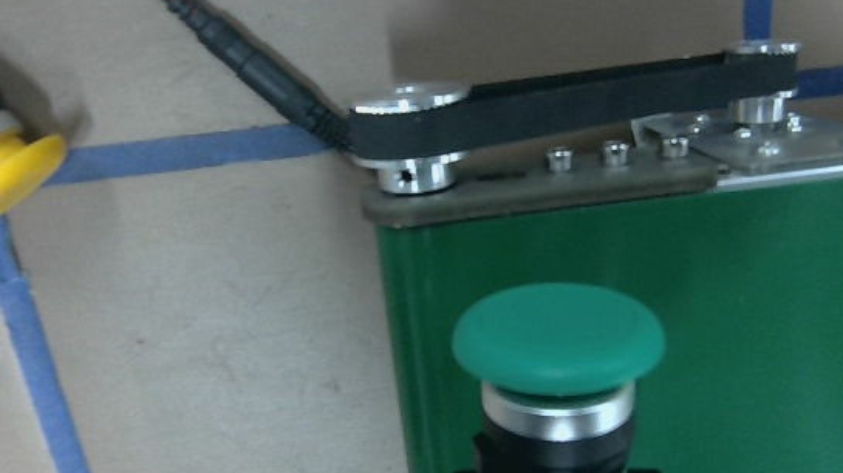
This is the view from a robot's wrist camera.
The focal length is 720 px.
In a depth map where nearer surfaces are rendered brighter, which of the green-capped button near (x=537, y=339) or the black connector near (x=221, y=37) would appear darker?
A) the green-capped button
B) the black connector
B
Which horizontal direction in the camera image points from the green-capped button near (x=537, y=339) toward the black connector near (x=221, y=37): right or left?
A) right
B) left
B
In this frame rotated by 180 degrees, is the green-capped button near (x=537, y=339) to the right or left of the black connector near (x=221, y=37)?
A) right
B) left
B
